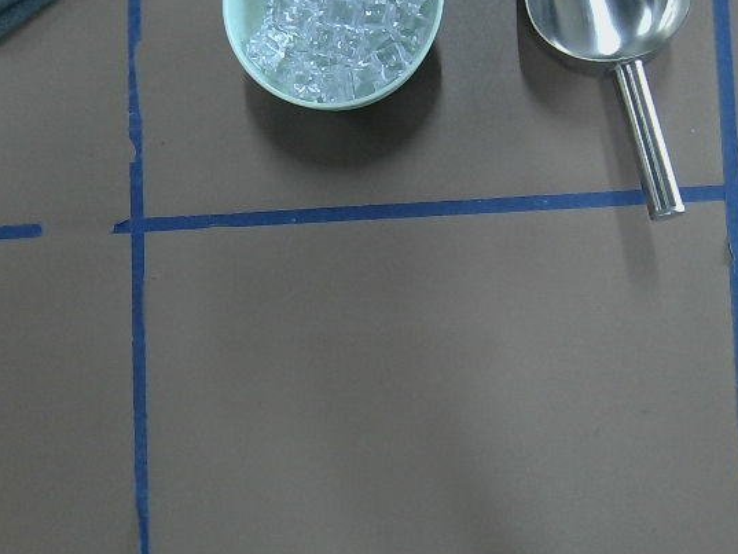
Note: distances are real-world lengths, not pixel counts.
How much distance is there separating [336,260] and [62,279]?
0.197 m

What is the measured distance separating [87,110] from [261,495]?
11.70 inches

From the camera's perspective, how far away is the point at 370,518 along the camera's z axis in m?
0.427

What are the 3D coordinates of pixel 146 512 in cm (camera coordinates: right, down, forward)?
(-15.3, 16.2, 44.9)

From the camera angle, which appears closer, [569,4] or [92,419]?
[569,4]

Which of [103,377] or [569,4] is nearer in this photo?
[569,4]

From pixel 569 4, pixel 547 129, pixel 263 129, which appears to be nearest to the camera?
pixel 569 4

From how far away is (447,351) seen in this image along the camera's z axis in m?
0.421

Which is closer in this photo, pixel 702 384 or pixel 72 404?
pixel 702 384

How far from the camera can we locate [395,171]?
0.428 metres

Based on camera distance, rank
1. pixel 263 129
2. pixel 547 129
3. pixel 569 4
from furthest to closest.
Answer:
pixel 263 129 → pixel 547 129 → pixel 569 4

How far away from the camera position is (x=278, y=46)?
39.9cm

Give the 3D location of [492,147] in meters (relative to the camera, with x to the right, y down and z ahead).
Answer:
(0.083, -0.086, 0.419)

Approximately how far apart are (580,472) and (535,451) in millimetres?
31

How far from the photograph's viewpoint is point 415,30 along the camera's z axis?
38.5cm

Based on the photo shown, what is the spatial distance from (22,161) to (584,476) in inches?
17.56

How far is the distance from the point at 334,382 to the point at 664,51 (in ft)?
1.014

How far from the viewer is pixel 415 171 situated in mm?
426

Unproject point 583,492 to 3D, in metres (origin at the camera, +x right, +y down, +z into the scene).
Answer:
(0.138, 0.139, 0.408)

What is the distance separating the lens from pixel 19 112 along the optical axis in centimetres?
46.6

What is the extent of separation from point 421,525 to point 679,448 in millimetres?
173

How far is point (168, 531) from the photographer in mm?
447

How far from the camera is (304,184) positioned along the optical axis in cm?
43.6
